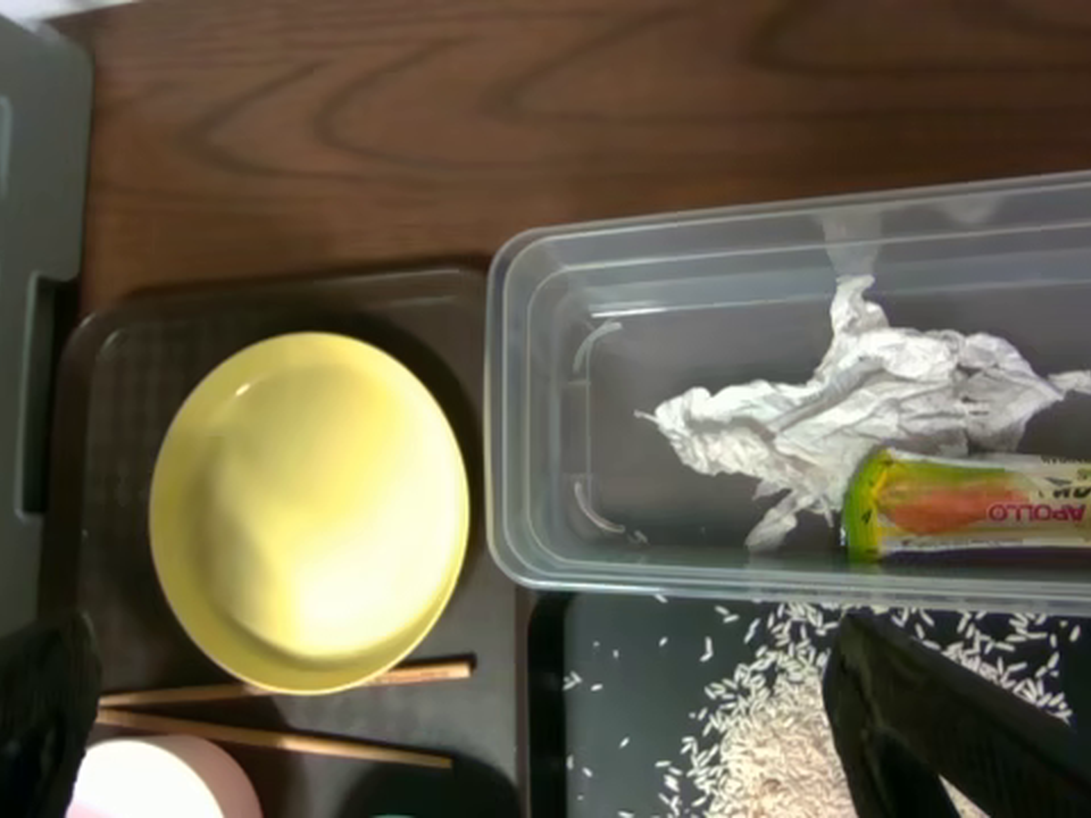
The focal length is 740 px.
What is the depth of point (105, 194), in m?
0.48
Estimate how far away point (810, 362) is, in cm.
32.9
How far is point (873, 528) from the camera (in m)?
0.29
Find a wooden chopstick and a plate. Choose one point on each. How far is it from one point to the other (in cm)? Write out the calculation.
Wooden chopstick: pixel (294, 741), depth ≈ 38.8 cm
Plate: pixel (310, 491), depth ≈ 40.3 cm
Offset in the image plane ≈ 13.1 cm
Depth offset = 40.3 - 38.8 = 1.5 cm
Distance = √(offset in the image plane² + depth offset²) = √(13.1² + 1.5²) = 13.2 cm
